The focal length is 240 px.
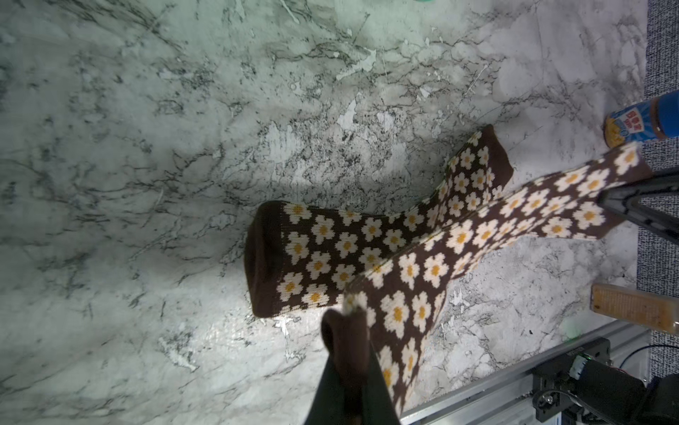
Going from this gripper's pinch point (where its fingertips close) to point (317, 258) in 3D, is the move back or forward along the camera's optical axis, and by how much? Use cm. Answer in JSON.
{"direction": "forward", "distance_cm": 9.2}

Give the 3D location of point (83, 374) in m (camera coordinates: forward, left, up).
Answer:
(0.138, 0.154, -0.086)

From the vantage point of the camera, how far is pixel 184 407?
0.159m

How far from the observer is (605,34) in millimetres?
374

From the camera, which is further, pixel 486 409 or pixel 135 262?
pixel 486 409

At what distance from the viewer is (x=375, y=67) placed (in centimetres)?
20.9

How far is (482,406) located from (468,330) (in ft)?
0.312

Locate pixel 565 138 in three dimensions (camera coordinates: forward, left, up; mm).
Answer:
(337, -311, 104)

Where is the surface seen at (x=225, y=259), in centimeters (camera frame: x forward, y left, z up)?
(16.6, 8.5, -2.8)

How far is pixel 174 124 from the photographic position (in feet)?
0.494

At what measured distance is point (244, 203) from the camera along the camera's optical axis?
170 millimetres

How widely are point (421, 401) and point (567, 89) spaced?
1.406 ft

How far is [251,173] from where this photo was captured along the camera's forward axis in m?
0.171

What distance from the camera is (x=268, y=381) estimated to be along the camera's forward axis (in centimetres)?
18.1

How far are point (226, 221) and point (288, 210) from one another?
0.043 meters

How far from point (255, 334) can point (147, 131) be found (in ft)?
0.476

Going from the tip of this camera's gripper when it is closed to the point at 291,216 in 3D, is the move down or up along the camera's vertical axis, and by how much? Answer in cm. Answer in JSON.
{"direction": "up", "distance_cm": 5.0}

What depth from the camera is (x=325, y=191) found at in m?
0.195

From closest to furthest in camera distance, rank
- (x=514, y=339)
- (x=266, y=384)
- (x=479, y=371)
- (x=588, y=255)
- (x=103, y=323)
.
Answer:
1. (x=103, y=323)
2. (x=266, y=384)
3. (x=479, y=371)
4. (x=514, y=339)
5. (x=588, y=255)

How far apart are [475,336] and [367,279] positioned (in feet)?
0.788

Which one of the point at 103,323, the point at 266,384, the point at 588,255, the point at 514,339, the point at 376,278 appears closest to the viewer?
the point at 376,278

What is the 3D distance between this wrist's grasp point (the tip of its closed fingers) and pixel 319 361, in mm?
122

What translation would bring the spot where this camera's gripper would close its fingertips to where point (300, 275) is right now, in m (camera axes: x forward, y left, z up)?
(0.087, 0.036, 0.008)

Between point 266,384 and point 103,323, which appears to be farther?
point 266,384

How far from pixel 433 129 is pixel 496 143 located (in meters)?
0.083

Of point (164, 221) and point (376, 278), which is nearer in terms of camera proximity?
point (376, 278)

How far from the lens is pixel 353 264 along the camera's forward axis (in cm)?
20.0
